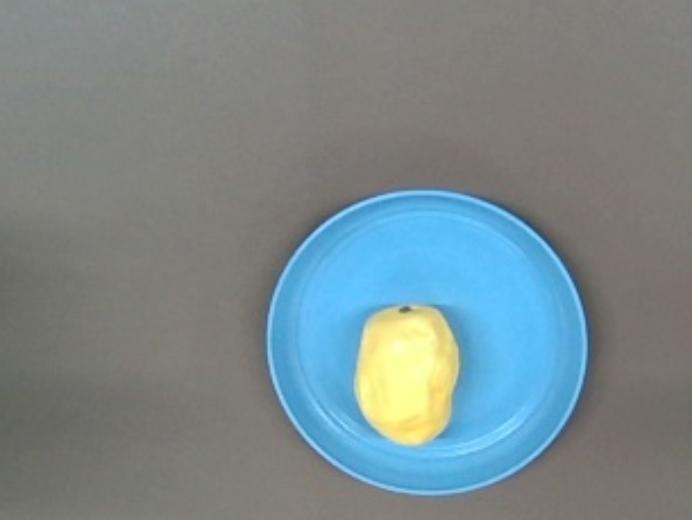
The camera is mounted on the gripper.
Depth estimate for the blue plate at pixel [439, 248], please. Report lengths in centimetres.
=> Roughly 54.6 cm from the viewpoint.
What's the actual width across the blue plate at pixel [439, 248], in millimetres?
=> I'd estimate 199 mm.
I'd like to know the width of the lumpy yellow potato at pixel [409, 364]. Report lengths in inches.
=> My estimate is 2.3 in.
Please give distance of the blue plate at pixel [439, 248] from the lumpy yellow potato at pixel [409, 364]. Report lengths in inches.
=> Around 3.0 in.
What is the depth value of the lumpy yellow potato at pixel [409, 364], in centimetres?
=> Roughly 51.5 cm.
